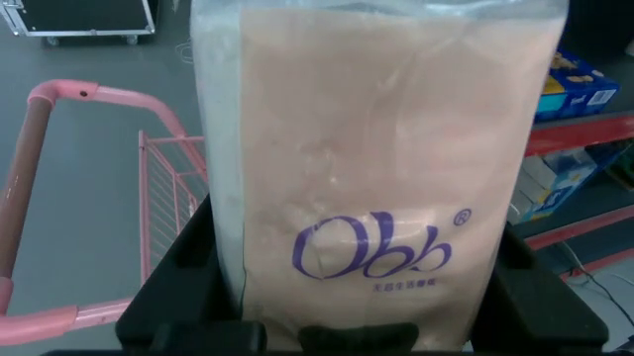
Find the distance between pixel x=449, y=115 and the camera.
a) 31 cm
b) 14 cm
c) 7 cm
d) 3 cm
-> c) 7 cm
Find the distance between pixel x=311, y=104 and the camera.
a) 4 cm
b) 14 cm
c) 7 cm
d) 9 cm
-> c) 7 cm
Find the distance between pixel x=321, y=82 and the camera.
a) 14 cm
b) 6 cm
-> b) 6 cm
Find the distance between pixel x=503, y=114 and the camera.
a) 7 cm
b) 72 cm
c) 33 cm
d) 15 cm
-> a) 7 cm
